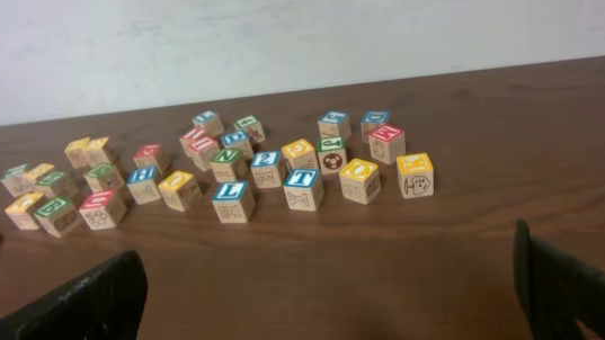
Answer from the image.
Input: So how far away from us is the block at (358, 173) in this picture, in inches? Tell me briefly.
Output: The z-distance from the camera to the block at (358, 173) is 14.0in.
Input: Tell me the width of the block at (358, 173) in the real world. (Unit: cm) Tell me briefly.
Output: To grasp the block at (358, 173), the gripper must open about 4.4cm.
